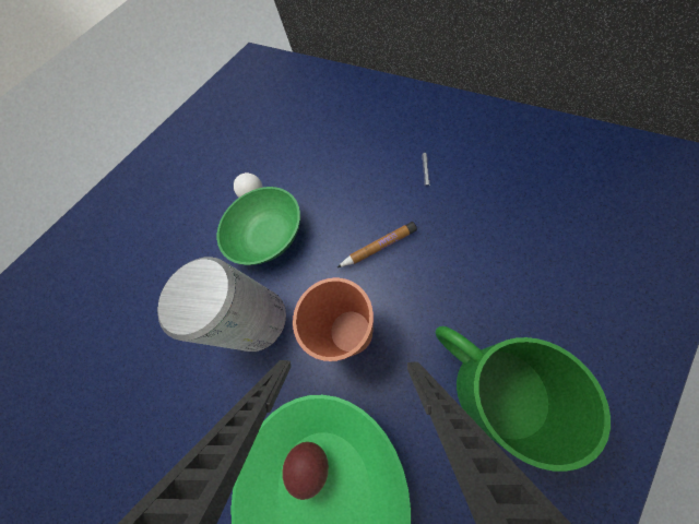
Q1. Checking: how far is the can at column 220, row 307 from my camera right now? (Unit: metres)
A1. 0.212 metres.

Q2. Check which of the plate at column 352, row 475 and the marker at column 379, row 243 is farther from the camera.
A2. The marker.

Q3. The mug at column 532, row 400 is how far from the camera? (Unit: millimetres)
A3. 232 millimetres.

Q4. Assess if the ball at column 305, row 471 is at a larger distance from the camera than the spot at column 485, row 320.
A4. Nope.

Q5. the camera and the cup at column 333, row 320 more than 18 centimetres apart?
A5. Yep.

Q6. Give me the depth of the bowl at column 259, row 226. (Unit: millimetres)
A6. 374 millimetres.

